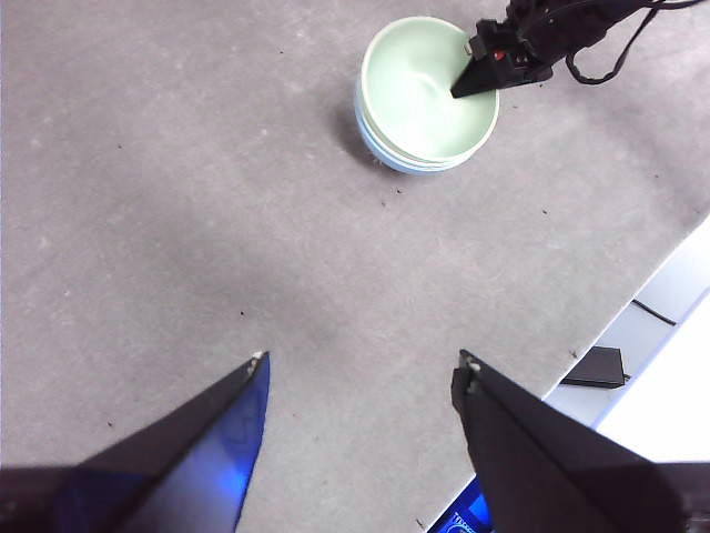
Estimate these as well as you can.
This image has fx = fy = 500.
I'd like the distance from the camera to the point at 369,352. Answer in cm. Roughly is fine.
Close to 49 centimeters.

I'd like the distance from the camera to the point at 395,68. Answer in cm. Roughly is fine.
Approximately 51 centimeters.

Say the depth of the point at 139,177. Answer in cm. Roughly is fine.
Approximately 55 centimeters.

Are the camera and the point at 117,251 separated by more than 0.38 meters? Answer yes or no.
yes

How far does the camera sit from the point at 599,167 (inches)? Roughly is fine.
Roughly 24 inches.

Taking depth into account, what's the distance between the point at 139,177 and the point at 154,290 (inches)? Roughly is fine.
Roughly 5 inches.

